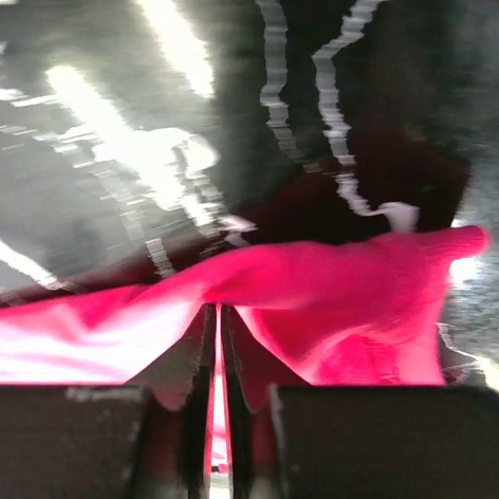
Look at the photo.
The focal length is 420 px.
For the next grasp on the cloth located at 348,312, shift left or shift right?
right
